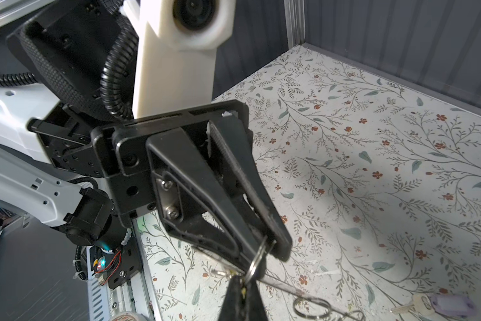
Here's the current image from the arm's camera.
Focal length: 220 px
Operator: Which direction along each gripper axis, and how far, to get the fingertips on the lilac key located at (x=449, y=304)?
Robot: Right: 27.2 centimeters; down: 19.6 centimeters; forward: 12.2 centimeters.
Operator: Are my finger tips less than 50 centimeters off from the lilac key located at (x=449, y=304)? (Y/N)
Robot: Y.
